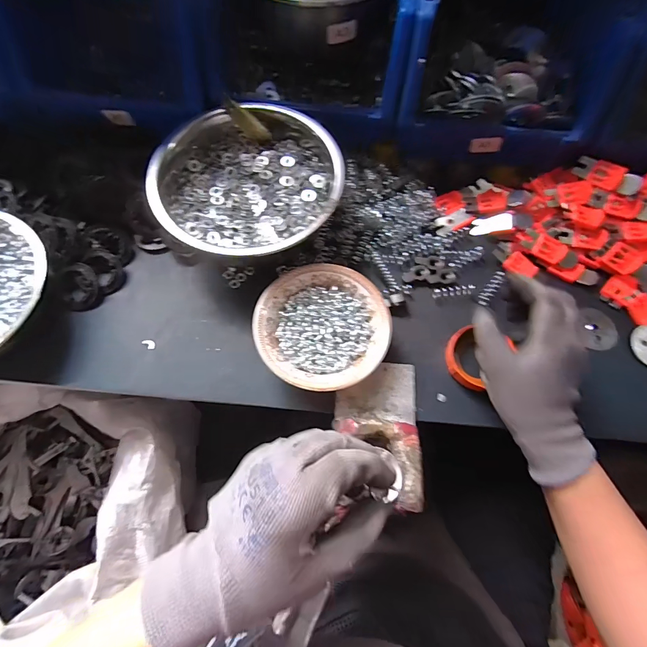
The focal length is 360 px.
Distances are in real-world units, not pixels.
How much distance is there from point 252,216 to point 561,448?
1.134 feet

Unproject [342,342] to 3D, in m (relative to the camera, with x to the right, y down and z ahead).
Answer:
(0.018, 0.018, 0.351)

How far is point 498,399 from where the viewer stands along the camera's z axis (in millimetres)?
302

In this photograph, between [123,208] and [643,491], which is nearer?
[123,208]

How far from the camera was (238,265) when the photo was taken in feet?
1.307

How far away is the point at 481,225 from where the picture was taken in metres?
0.421

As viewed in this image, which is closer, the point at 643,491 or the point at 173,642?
the point at 173,642

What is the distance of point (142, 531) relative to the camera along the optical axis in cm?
38.5

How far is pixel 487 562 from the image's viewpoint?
0.449 m

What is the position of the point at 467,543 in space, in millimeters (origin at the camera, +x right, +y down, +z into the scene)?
(188, 287, 469)

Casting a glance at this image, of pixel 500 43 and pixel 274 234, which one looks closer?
pixel 274 234

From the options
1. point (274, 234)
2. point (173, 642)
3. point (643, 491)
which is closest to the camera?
point (173, 642)

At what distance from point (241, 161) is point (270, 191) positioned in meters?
0.049

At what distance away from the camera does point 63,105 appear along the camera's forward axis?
1.328 ft

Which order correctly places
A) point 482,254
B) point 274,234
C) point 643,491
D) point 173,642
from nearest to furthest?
1. point 173,642
2. point 274,234
3. point 482,254
4. point 643,491

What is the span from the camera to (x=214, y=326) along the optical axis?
382 millimetres

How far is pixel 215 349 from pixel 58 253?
0.184 meters

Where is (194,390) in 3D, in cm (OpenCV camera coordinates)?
(-12.7, 6.6, 35.6)

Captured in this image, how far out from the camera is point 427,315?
1.274ft

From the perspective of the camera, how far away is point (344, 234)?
1.339 feet

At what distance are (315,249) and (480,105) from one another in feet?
0.726

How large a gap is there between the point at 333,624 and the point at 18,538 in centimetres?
54.0

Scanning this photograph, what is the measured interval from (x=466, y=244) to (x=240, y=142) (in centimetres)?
27.7
